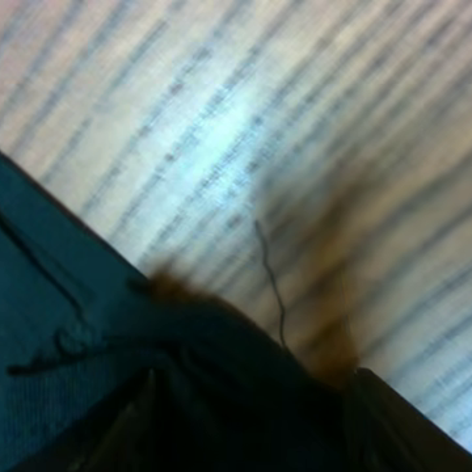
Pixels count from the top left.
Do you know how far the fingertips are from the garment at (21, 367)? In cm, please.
6cm
